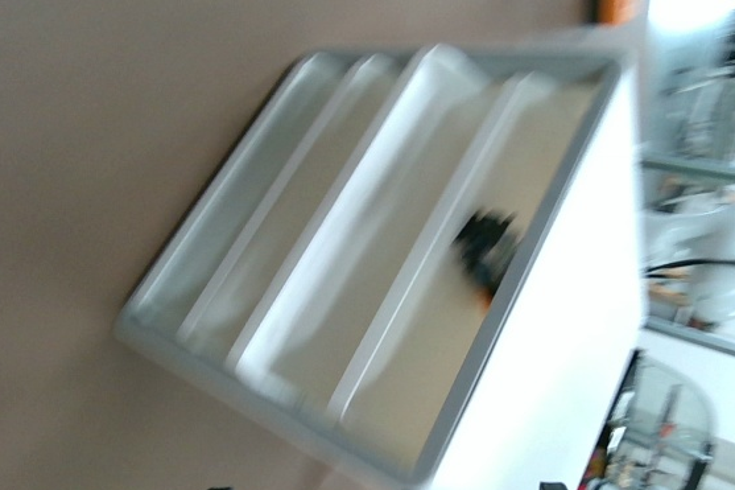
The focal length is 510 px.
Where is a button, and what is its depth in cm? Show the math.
Pixel: (486, 250)
Endpoints: (469, 278), (501, 212)
Apparent size = sqrt((501 - 469)^2 + (278 - 212)^2) = 73 px
True size: about 4.8 cm
Depth = focal length * true size / apparent size = 510 * 4.8 / 73 = 33.5 cm
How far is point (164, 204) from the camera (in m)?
0.386
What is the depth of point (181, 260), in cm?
38.9
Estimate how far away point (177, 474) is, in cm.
46.4
